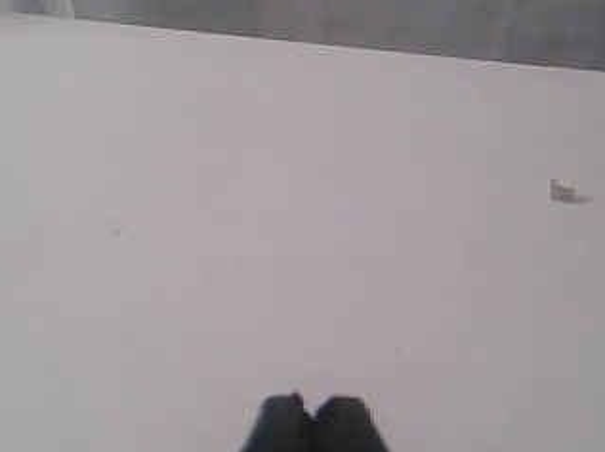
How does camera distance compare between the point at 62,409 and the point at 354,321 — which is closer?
the point at 62,409

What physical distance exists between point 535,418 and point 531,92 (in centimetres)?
35.0

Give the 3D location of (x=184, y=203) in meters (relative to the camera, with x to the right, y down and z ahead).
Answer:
(-0.070, -0.014, 0.557)

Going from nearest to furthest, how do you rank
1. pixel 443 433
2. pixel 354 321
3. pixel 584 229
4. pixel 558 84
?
pixel 443 433 → pixel 354 321 → pixel 584 229 → pixel 558 84

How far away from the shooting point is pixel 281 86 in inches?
27.81

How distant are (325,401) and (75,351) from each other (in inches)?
4.76

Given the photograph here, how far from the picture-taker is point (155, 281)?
48.8 centimetres

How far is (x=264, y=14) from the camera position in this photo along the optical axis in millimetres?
876

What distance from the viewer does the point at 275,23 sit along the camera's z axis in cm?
87.8

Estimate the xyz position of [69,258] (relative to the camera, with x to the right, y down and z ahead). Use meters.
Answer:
(-0.126, 0.017, 0.507)

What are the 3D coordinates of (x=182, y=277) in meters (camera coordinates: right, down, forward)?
(-0.063, 0.027, 0.492)

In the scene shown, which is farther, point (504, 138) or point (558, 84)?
point (558, 84)

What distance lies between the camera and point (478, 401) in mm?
412

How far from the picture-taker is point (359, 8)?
2.772 ft

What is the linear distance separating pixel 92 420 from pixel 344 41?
545 mm

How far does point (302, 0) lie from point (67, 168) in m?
0.347

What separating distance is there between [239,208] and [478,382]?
0.192 metres

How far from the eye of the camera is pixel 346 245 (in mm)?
519

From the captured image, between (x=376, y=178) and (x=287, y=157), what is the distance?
0.208 ft

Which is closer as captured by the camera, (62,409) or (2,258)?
(62,409)

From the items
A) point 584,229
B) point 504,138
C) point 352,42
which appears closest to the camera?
point 584,229

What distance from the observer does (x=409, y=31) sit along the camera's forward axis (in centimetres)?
84.1

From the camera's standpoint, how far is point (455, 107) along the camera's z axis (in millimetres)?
672
